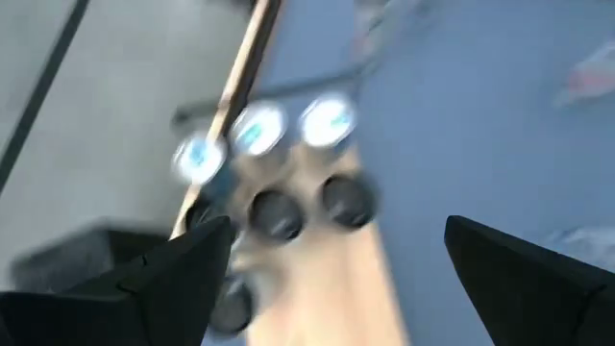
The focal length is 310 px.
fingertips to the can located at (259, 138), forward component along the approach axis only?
237 mm
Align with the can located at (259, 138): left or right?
left
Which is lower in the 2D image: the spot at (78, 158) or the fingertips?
the fingertips
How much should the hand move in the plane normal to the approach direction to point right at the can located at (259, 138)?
left 66 mm, then down 23 mm
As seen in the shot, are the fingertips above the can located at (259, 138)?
no
